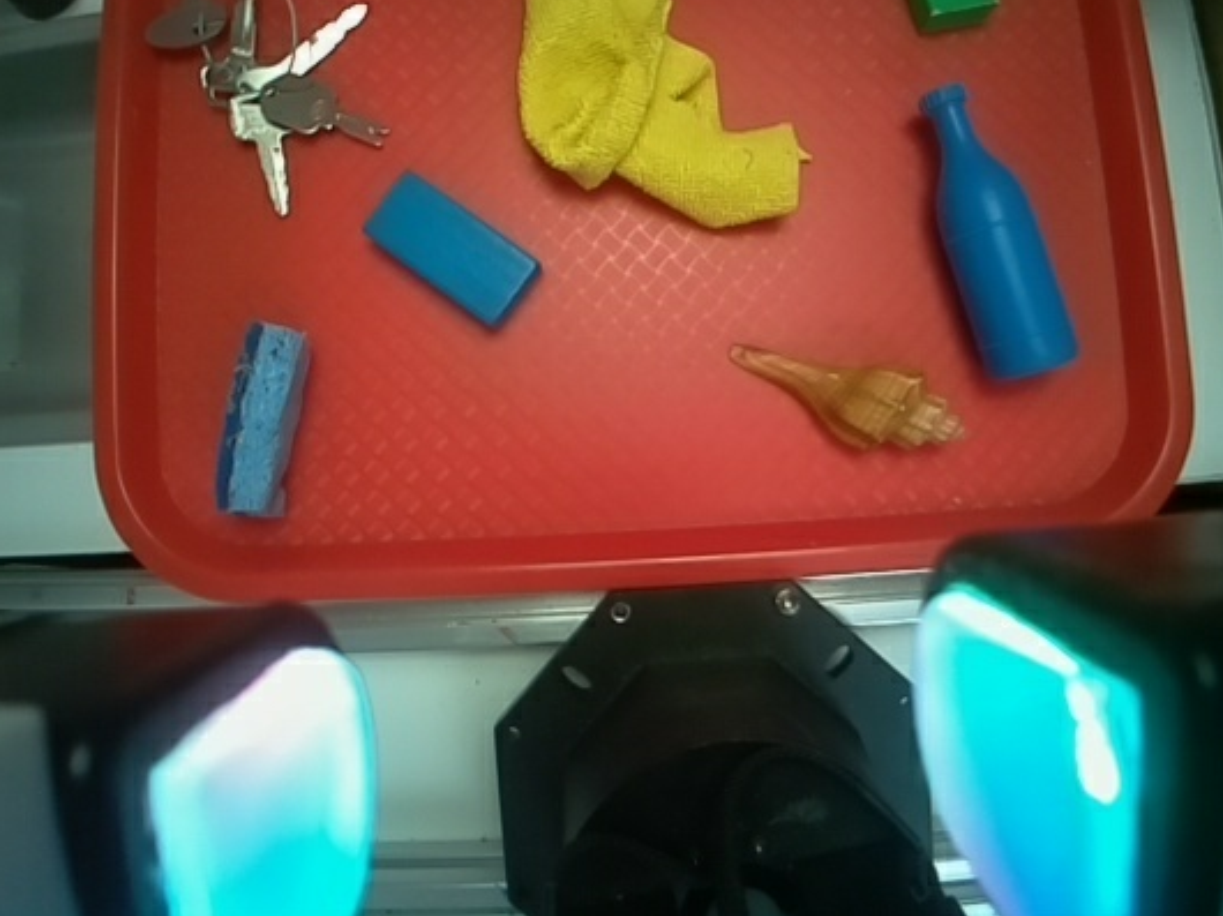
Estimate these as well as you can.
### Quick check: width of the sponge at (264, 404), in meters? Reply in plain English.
The sponge at (264, 404) is approximately 0.023 m in width.

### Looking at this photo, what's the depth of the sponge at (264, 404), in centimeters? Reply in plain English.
The sponge at (264, 404) is at a depth of 26.3 cm.

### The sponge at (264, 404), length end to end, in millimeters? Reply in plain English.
In real life, the sponge at (264, 404) is about 67 mm long.

